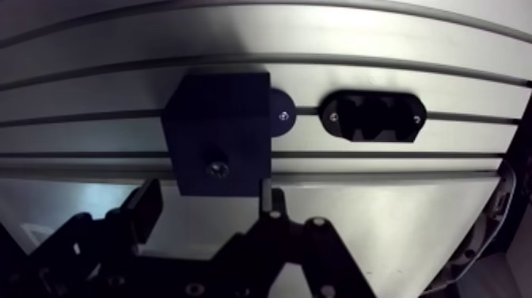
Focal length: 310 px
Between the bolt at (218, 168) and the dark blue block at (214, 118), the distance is 39 mm.
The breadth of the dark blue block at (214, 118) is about 72 mm.
